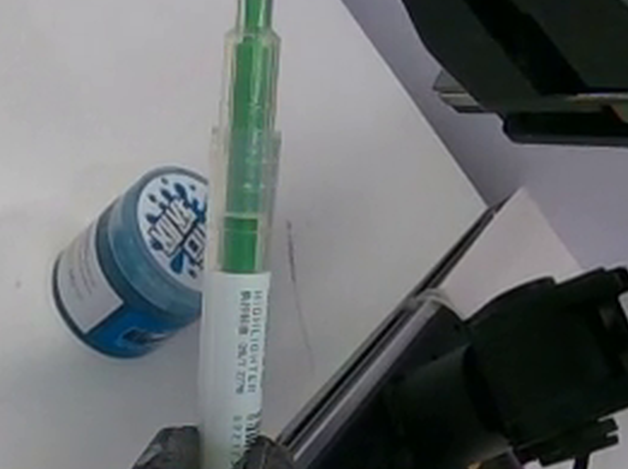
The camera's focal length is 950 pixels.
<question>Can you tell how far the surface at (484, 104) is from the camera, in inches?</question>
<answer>Its depth is about 7.2 in.</answer>
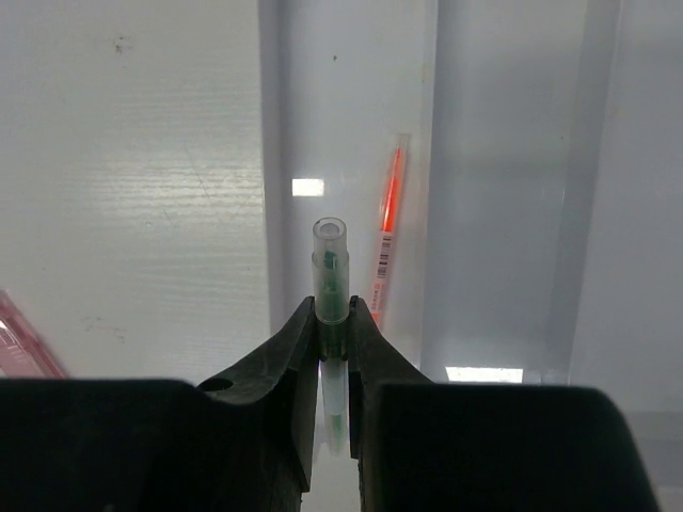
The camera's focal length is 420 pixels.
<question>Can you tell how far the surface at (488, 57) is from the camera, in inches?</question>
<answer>Its depth is about 8.5 in.</answer>
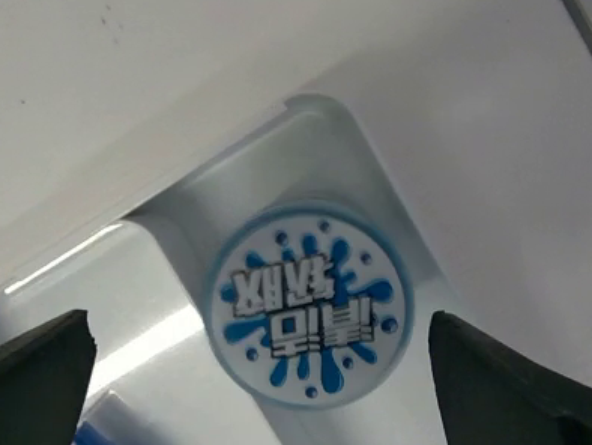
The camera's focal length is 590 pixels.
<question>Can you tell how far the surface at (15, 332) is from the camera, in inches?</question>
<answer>Its depth is about 10.0 in.</answer>
